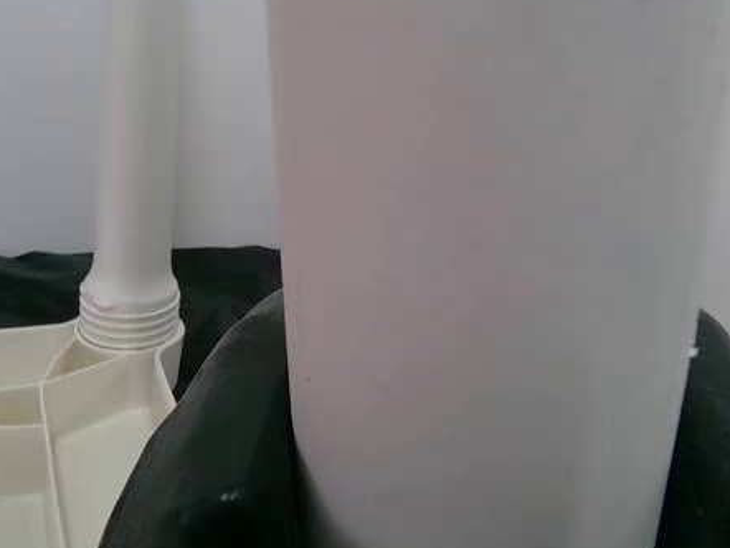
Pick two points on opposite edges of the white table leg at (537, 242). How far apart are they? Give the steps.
True size ≈ 3.5 cm
Edges: (284, 242), (701, 242)
Size in the image = 701 - 284 = 417 px
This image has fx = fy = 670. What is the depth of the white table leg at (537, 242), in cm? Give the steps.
Depth = focal length × true size / size in the image = 670 × 3.5 / 417 = 5.6 cm
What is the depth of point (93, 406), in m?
0.393
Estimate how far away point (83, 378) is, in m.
0.385
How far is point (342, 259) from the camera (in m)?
0.055
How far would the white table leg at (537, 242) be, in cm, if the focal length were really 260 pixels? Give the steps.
Depth = focal length × true size / size in the image = 260 × 3.5 / 417 = 2.2 cm
